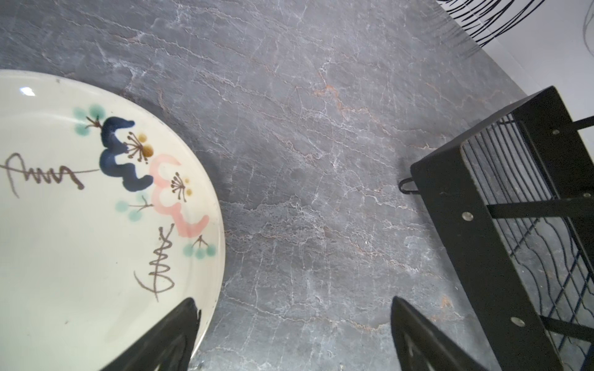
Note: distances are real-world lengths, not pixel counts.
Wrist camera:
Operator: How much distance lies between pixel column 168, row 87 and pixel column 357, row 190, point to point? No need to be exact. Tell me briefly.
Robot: Roughly 19 cm in a straight line.
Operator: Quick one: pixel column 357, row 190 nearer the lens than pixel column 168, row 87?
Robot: nope
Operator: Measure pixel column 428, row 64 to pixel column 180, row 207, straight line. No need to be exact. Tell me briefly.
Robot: Around 37 cm, point to point.
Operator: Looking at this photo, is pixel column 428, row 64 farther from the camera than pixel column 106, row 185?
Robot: yep
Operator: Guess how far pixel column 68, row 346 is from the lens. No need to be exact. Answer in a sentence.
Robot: Its depth is about 11 cm.
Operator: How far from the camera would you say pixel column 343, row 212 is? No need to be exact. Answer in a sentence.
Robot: I'd say 21 cm.
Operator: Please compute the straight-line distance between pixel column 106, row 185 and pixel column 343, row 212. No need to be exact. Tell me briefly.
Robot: Just about 19 cm.
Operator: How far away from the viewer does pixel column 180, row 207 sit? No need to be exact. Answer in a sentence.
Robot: I'd say 15 cm.
